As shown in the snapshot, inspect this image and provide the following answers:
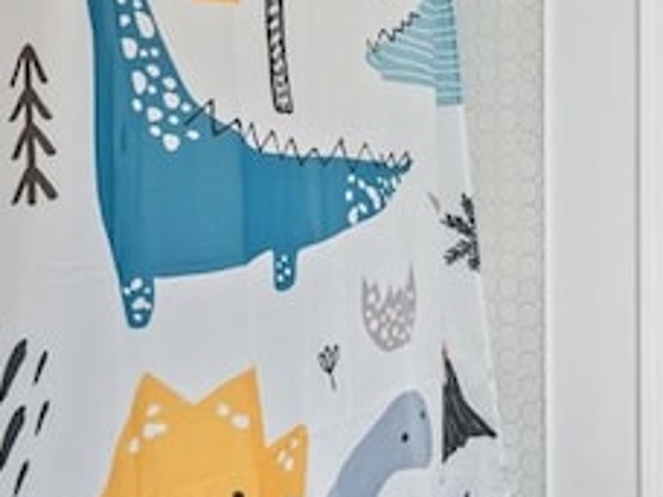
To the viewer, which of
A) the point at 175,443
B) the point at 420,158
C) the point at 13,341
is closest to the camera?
the point at 13,341

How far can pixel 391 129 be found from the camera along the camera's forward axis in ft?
5.11

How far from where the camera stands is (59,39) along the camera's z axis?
3.27 feet

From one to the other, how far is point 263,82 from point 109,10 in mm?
296

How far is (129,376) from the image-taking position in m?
1.15

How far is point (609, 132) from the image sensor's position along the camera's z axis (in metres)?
1.64

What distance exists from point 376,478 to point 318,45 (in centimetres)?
83

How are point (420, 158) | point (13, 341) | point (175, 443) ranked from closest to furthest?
point (13, 341)
point (175, 443)
point (420, 158)

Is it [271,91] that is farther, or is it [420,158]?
[420,158]

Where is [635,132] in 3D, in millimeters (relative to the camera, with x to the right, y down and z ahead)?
(658, -250, 1597)

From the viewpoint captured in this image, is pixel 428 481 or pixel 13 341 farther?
pixel 428 481

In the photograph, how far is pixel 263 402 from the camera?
1334mm

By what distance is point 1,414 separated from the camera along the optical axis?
3.39 feet

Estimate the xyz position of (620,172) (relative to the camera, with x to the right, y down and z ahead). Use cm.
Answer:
(64, -17, 163)

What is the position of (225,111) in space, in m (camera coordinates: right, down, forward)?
(-0.16, -0.22, 1.23)

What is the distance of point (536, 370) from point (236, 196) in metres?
0.94

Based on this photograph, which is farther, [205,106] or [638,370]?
[638,370]

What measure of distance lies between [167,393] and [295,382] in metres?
0.26

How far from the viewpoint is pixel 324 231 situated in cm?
142

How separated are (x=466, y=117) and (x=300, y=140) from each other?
0.65 m

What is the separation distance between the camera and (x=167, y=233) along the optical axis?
1.17 m

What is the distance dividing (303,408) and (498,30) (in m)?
0.99

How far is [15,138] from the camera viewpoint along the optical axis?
98 cm
